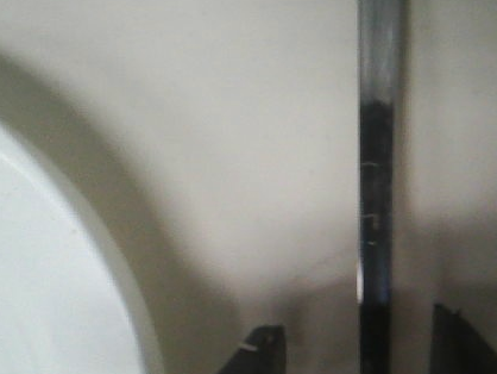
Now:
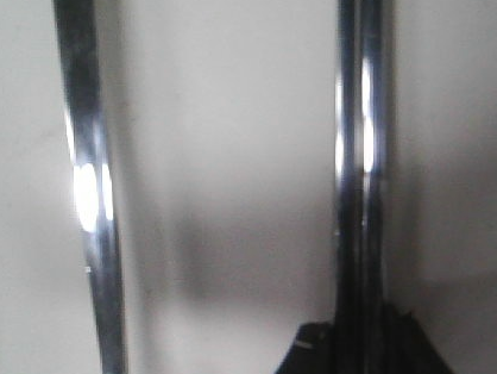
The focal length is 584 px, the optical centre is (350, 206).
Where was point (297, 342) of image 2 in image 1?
on the gripper
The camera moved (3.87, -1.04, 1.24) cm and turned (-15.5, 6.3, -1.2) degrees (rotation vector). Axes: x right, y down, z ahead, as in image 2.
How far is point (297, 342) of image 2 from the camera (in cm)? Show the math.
In image 1: it moves with the camera, so can't triangulate
Depth ≈ 10.3 cm
